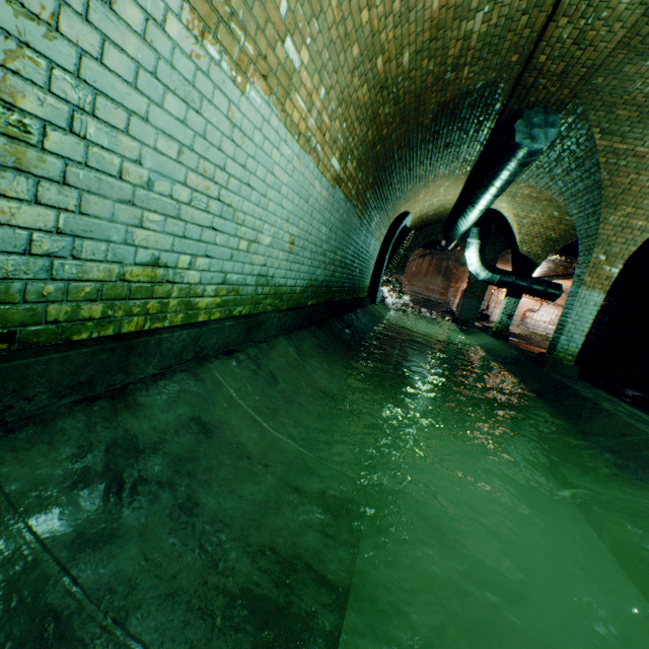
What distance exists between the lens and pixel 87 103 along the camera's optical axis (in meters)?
1.21

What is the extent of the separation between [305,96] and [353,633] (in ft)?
11.2

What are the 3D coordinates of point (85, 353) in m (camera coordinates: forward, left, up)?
(1.41, 1.04, -0.13)

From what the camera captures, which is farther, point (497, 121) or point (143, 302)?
point (497, 121)

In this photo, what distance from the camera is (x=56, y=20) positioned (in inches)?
41.1

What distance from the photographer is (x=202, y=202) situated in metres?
1.96

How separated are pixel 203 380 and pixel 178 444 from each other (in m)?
0.52

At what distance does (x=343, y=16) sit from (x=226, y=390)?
3.10 m

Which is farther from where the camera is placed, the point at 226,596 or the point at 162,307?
the point at 162,307

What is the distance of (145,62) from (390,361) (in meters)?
4.67

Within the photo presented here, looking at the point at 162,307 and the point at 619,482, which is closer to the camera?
the point at 162,307

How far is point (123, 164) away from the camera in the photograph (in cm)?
141

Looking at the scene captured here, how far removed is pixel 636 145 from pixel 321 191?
5.60 metres

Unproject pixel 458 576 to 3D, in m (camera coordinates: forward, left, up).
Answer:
(1.67, -0.69, -1.30)

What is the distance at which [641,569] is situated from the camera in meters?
1.95

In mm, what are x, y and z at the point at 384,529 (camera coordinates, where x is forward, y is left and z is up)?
(1844, -343, -1167)

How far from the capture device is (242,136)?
211 centimetres

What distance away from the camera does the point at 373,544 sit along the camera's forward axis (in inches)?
67.9

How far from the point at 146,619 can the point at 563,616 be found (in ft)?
6.29

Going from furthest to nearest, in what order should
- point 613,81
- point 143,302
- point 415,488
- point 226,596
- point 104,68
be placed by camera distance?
point 613,81 → point 415,488 → point 143,302 → point 104,68 → point 226,596

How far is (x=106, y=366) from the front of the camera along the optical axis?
5.04 feet

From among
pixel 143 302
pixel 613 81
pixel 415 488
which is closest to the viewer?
pixel 143 302

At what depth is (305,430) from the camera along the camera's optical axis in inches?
91.7
